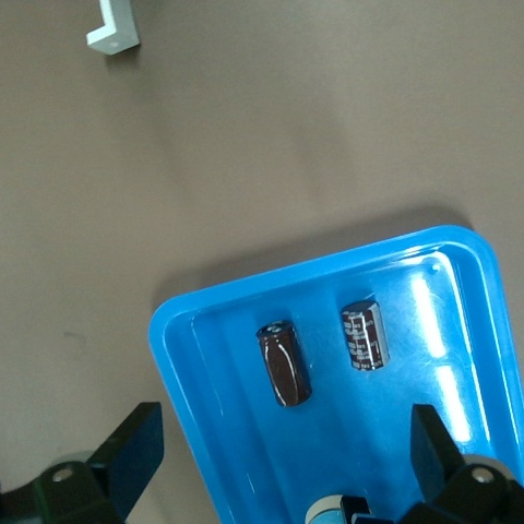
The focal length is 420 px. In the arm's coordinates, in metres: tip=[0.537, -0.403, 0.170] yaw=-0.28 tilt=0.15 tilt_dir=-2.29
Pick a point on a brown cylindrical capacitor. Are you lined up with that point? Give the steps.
Brown cylindrical capacitor: pixel (277, 338)
Going straight down, the gripper lands at: (314, 296)
Offset right in the image ~ -0.027 m
Offset up in the image ~ -0.026 m
Image right, in the arm's axes = (cos(yaw), sin(yaw)) = (cos(-0.28), sin(-0.28)) = (0.961, -0.276)
Image up, in the arm's axes = (-sin(yaw), cos(yaw)) = (0.276, 0.961)
Move = offset right * image right + offset up * image up = -0.027 * (0.961, -0.276) + (-0.026) * (0.276, 0.961) = (-0.033, -0.018) m
New position = tip + move = (0.537, -0.403) + (-0.033, -0.018) = (0.504, -0.421) m
Length of the move = sqrt((-0.033)**2 + (-0.018)**2) = 0.038 m
Lined up (within 0.02 m)? 0.038 >= 0.02, so no
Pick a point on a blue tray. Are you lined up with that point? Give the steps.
Blue tray: pixel (270, 459)
Going straight down, the gripper lands at: (314, 296)
Offset right in the image ~ -0.042 m
Offset up in the image ~ -0.151 m
Image right, in the arm's axes = (cos(yaw), sin(yaw)) = (cos(-0.28), sin(-0.28)) = (0.961, -0.276)
Image up, in the arm's axes = (-sin(yaw), cos(yaw)) = (0.276, 0.961)
Move = offset right * image right + offset up * image up = -0.042 * (0.961, -0.276) + (-0.151) * (0.276, 0.961) = (-0.082, -0.134) m
New position = tip + move = (0.537, -0.403) + (-0.082, -0.134) = (0.455, -0.537) m
Length of the move = sqrt((-0.082)**2 + (-0.134)**2) = 0.157 m
Lined up (within 0.02 m)? 0.157 >= 0.02, so no
